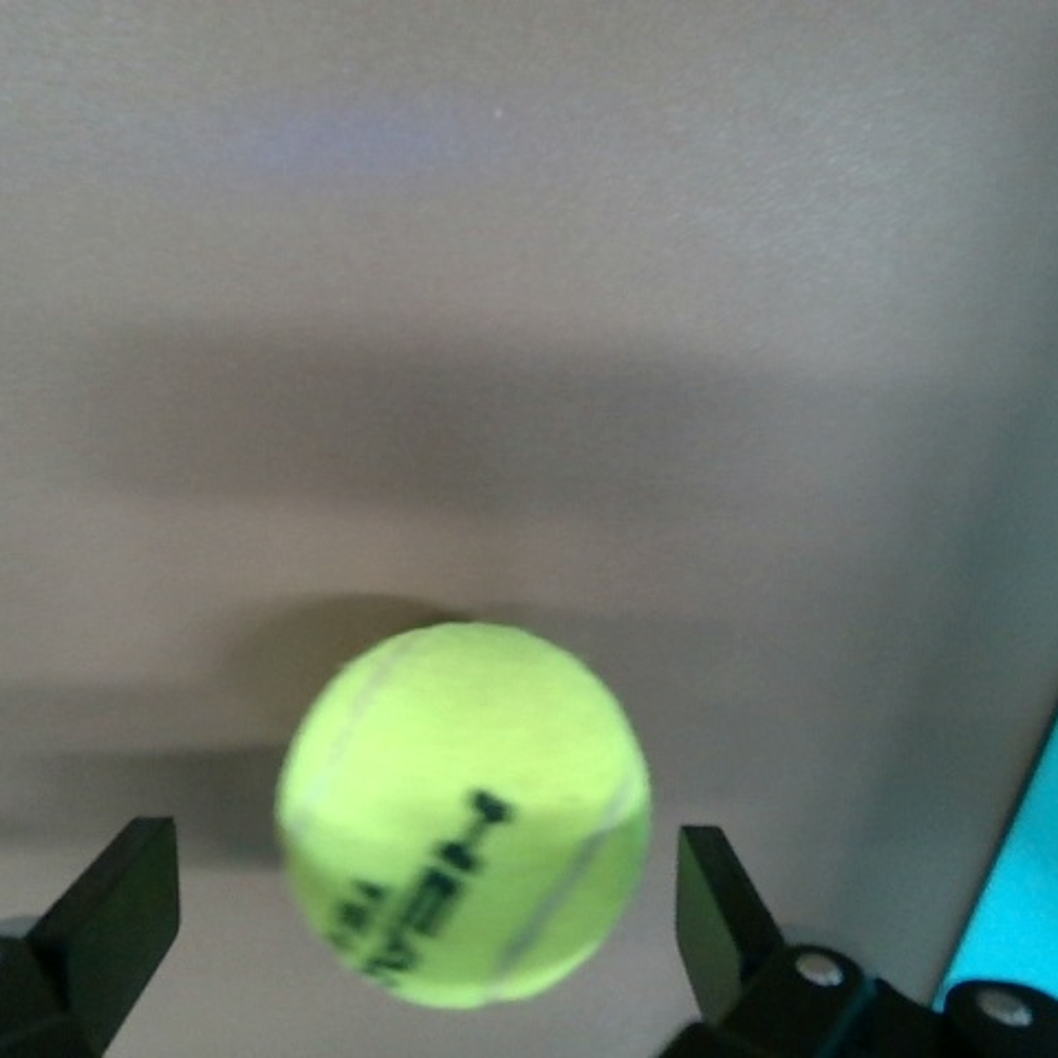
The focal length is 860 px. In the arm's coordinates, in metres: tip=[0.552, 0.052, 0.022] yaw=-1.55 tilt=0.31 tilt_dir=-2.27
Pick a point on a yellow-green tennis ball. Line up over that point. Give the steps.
Yellow-green tennis ball: pixel (463, 810)
Spot straight below the gripper: (434, 842)
Gap right in the picture ≈ 0.001 m
Gap up in the picture ≈ 0.022 m
Picture right, in the arm's axes = (cos(yaw), sin(yaw)) = (cos(-1.55), sin(-1.55)) = (0.021, -1.000)
Picture up, in the arm's axes = (-sin(yaw), cos(yaw)) = (1.000, 0.021)
Move = gap right × picture right + gap up × picture up = 0.001 × (0.021, -1.000) + 0.022 × (1.000, 0.021) = (0.022, -0.001) m
New position = tip + move = (0.552, 0.052) + (0.022, -0.001) = (0.574, 0.051) m
Length of the move = √(0.022² + (-0.001)²) = 0.022 m
Lined up before the move (within 0.02 m)? 0.022 ≥ 0.02, so no
